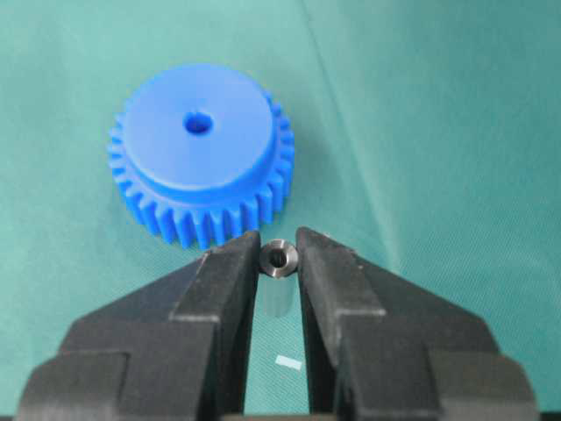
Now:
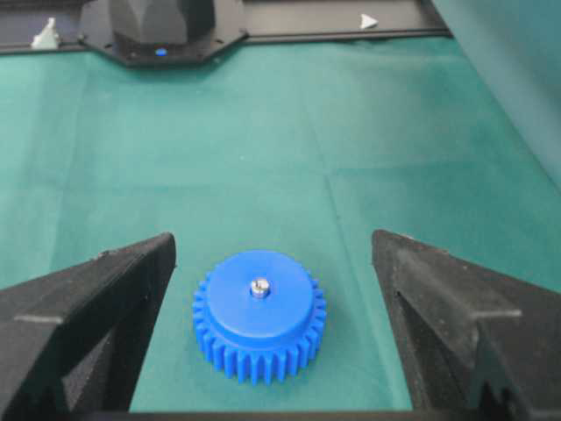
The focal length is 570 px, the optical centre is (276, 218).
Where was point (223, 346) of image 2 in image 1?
[154, 205]
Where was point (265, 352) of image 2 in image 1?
[210, 208]
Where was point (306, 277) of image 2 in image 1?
[264, 102]
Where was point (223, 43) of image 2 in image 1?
out of view
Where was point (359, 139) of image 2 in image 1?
out of view
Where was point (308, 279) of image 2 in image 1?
[266, 104]
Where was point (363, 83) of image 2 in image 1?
out of view
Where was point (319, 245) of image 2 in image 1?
[285, 54]
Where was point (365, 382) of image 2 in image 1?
[350, 237]
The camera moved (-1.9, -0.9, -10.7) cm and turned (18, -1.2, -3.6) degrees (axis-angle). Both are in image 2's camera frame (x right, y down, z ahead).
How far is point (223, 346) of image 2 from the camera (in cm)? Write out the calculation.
In image 1: (154, 205)
Lens distortion: small
With the camera's turn undone = (154, 205) rotated by (-18, 1.2, 3.6) degrees = (157, 381)
Disparity in x = 157 − 223 = -66 px
Pixels from centre = 157 − 276 = -119 px
Depth = (focal length × move right − pixels from centre × move ahead) ÷ disparity = (570 × (-1.9) − (-119) × (-10.7)) ÷ (-66) = (-1083 − 1273.3) ÷ (-66) = -2356.3 ÷ (-66) = 35.7 cm
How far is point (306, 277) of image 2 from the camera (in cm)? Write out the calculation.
In image 1: (264, 102)
Lens distortion: small
With the camera's turn undone = (264, 102) rotated by (-18, 1.2, 3.6) degrees = (278, 283)
Disparity in x = 278 − 306 = -28 px
Pixels from centre = 278 − 276 = 2 px
Depth = (focal length × move right − pixels from centre × move ahead) ÷ disparity = (570 × (-1.9) − 2 × (-10.7)) ÷ (-28) = (-1083 − (-21.4)) ÷ (-28) = -1061.6 ÷ (-28) = 37.9 cm
